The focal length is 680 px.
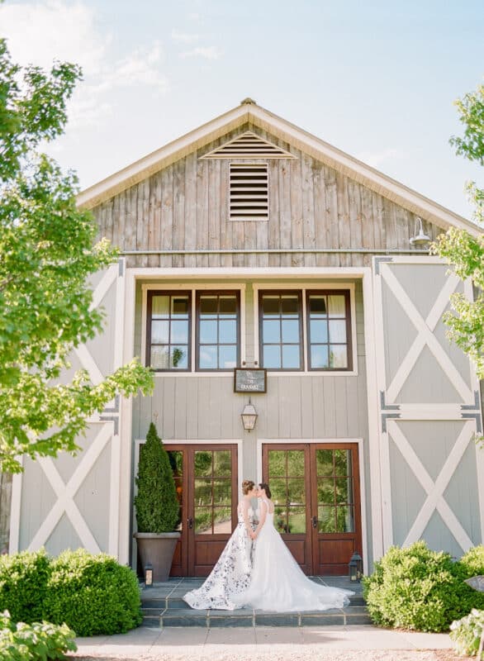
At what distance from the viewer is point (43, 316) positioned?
5.45 metres

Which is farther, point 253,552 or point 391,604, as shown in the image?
point 253,552

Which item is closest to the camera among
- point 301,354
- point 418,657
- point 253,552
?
point 418,657

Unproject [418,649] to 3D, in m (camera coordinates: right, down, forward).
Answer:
(1.83, 3.31, 7.09)

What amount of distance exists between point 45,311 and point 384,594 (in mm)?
5258

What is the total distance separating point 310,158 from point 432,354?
12.1ft

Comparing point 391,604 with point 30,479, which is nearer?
point 391,604

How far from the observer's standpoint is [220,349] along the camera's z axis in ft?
37.3

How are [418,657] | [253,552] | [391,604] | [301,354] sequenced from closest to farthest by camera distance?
[418,657] < [391,604] < [253,552] < [301,354]

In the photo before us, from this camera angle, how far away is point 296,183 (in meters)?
11.0

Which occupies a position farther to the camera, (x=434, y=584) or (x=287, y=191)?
(x=287, y=191)

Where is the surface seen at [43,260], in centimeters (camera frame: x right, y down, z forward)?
(-187, -66, 641)

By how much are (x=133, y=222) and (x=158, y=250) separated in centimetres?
64

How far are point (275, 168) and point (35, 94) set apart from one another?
5220 millimetres

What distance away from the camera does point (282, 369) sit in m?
11.3

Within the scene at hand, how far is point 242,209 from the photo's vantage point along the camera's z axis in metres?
10.9

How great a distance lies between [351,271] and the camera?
10.6 m

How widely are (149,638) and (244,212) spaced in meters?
6.27

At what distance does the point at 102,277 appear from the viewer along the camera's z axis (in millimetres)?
10500

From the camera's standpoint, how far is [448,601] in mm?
7816

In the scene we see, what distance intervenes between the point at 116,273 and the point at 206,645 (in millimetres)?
5539

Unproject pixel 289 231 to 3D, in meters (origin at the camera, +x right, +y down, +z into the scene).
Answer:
(0.75, -1.55, 10.73)

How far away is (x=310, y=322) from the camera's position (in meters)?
11.5
